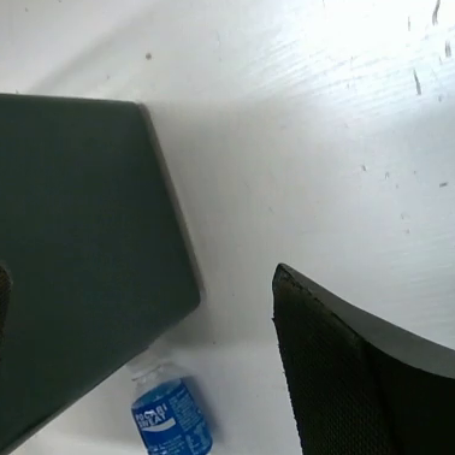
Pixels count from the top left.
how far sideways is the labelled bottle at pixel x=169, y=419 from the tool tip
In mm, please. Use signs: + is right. 14
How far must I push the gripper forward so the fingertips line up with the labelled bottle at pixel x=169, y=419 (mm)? 56
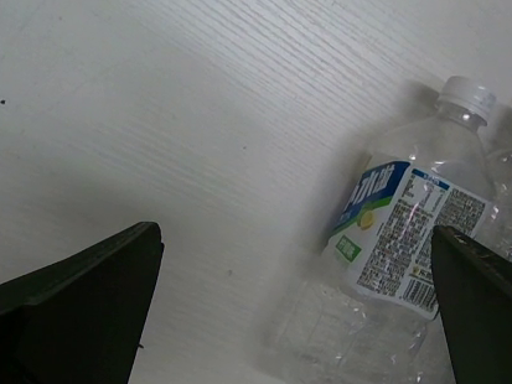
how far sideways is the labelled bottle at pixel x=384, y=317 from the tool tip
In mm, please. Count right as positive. 44
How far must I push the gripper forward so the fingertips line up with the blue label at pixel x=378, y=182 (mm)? 83
